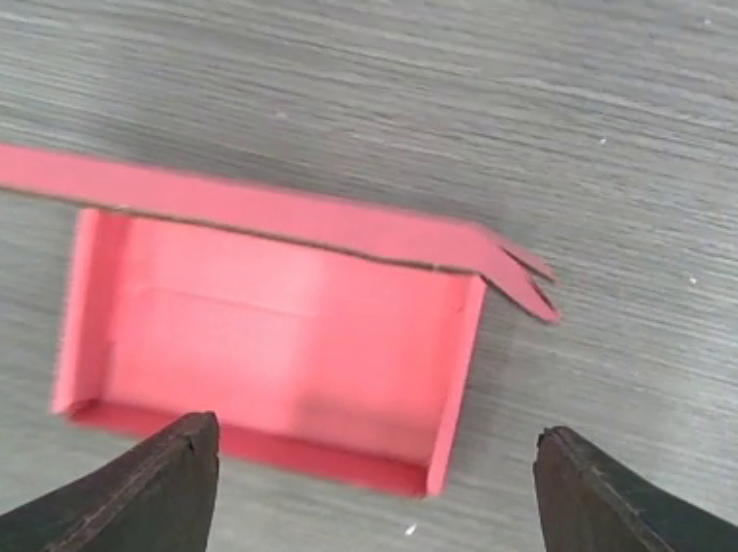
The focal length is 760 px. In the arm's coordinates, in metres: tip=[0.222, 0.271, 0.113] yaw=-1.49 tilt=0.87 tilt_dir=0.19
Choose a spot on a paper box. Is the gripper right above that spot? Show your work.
Paper box: at (266, 355)
Where the gripper would land: (420, 400)
Gap right in the image ≈ -0.052 m
Gap up in the image ≈ 0.014 m
Image right, in the arm's axes = (cos(yaw), sin(yaw)) = (cos(-1.49), sin(-1.49)) = (0.081, -0.997)
Image up, in the arm's axes = (-sin(yaw), cos(yaw)) = (0.997, 0.081)
Move = gap right × image right + gap up × image up = -0.052 × (0.081, -0.997) + 0.014 × (0.997, 0.081) = (0.010, 0.053) m
Target = tip + move = (0.222, 0.271) + (0.010, 0.053) = (0.232, 0.324) m
Distance to move = √(0.010² + 0.053²) = 0.054 m
Lined up (within 0.02 m)? 0.054 ≥ 0.02, so no
